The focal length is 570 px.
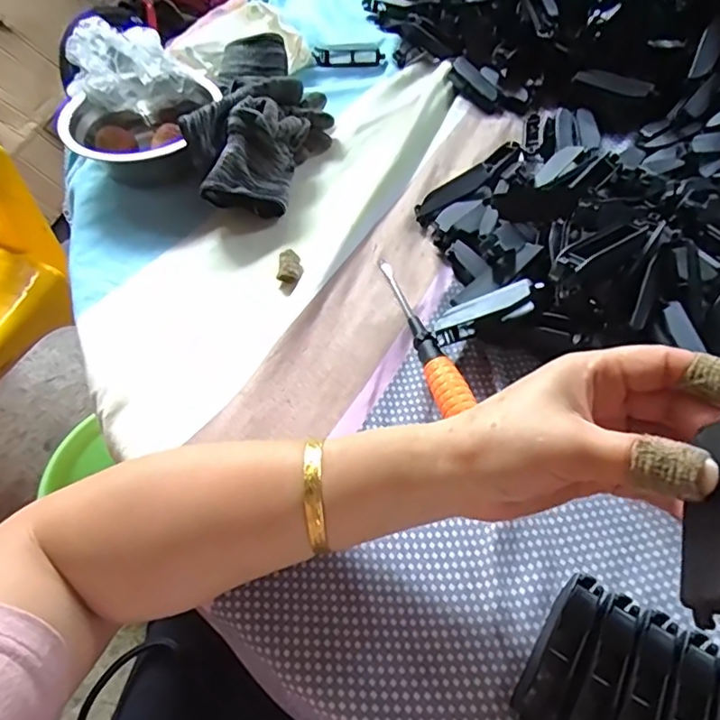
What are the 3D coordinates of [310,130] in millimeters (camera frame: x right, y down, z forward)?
(-44, -208, 513)

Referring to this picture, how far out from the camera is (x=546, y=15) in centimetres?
54.5

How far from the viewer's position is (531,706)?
0.862 feet

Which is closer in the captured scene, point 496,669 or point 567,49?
point 496,669

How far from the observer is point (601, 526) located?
1.024 feet

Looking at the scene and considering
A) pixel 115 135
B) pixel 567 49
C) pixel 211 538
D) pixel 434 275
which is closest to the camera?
pixel 211 538

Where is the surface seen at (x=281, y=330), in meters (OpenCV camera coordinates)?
(-0.055, -0.020, 0.393)

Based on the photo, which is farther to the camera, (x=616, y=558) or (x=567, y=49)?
(x=567, y=49)

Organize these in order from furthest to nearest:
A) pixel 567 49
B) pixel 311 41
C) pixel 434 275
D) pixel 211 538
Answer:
1. pixel 311 41
2. pixel 567 49
3. pixel 434 275
4. pixel 211 538

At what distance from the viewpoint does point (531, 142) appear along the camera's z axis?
50.8 centimetres

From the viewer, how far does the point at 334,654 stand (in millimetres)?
277

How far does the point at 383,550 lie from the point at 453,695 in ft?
0.245

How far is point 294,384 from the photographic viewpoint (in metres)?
0.369

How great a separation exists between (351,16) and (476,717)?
72.0cm

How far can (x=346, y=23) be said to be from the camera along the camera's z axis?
672mm

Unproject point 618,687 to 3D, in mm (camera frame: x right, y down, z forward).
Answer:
(115, 145, 252)

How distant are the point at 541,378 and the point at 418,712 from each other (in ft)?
0.540

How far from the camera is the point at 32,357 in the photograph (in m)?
1.454

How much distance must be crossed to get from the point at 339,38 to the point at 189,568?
23.67 inches

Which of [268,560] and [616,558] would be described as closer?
[268,560]

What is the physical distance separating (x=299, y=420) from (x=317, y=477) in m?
0.099

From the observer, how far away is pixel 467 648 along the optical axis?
0.278m

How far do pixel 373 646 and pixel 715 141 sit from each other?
47.8 cm
